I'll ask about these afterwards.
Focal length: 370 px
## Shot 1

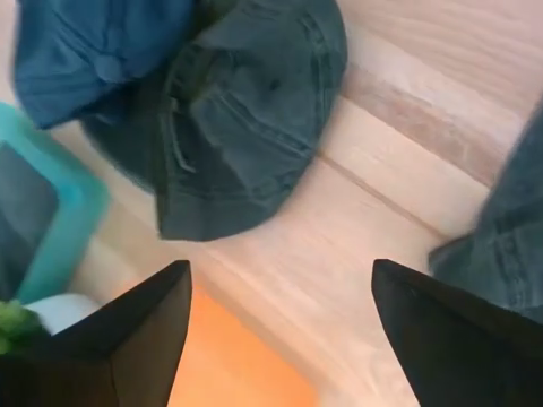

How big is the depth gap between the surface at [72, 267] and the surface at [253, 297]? About 4.7 centimeters.
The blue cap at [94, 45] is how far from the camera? About 22.5 centimeters.
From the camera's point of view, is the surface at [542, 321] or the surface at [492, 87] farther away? The surface at [492, 87].
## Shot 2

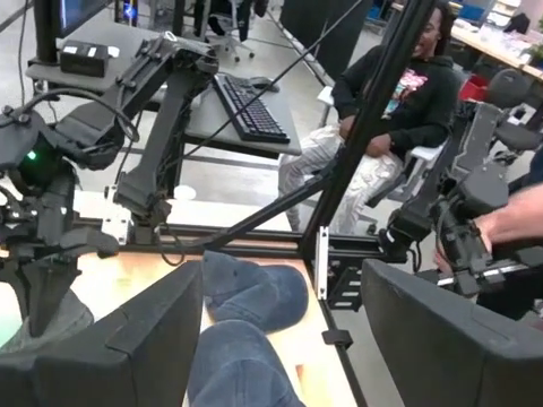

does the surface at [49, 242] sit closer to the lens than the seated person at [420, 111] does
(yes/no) Yes.
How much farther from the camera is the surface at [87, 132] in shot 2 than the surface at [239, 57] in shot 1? 16.5 centimeters.
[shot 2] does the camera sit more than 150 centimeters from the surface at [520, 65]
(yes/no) Yes.
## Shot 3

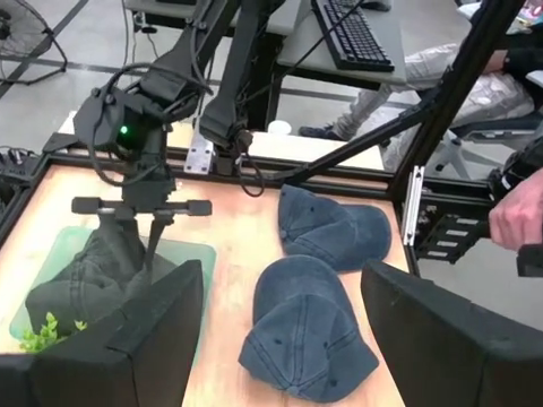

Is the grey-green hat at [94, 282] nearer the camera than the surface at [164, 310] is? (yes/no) No.
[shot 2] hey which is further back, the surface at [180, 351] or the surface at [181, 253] The surface at [181, 253].
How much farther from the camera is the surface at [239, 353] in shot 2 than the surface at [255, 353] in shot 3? 6.9 centimeters.
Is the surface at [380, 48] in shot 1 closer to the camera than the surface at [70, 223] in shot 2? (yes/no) Yes.
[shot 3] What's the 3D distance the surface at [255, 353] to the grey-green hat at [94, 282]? About 22.2 centimeters.
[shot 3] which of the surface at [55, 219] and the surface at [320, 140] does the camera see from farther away The surface at [320, 140].
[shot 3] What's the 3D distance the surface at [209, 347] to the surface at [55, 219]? About 37.1 centimeters.
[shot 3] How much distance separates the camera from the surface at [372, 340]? About 59.3 centimeters.
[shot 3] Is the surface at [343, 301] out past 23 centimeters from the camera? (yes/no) Yes.
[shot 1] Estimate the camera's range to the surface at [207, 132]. About 27.8 centimeters.
